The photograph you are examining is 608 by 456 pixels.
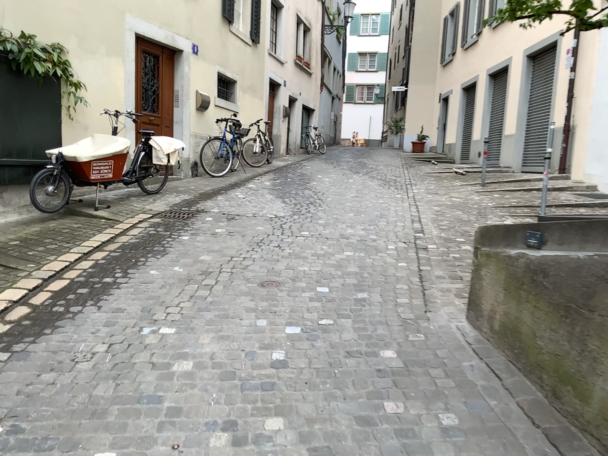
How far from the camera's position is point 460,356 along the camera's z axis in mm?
2781

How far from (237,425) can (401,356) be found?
103cm

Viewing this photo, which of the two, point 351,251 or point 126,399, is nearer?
point 126,399

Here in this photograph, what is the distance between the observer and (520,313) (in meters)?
2.66

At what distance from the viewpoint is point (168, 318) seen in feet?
10.7

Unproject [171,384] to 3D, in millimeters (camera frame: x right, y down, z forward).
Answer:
(-635, 777, 2512)

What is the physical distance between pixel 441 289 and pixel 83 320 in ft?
8.23

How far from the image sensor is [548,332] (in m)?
2.42

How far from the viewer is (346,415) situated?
229cm

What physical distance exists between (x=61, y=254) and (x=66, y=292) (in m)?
0.89

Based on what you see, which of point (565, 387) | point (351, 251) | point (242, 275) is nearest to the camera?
point (565, 387)

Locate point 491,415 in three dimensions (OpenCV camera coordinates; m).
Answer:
(0.87, 0.85, 2.29)

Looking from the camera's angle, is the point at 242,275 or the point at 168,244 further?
the point at 168,244

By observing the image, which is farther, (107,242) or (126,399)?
(107,242)

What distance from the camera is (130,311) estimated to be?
3.36 metres

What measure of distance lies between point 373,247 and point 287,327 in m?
2.00

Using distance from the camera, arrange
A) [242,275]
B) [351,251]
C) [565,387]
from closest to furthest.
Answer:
[565,387]
[242,275]
[351,251]

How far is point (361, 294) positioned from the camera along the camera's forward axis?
3662mm

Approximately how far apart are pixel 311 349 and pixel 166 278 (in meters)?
1.59

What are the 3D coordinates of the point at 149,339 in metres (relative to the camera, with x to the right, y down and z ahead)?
(-0.88, 0.65, 2.97)

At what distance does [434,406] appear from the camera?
236cm

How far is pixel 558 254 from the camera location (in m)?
2.38

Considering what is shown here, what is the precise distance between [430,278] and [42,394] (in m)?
2.82
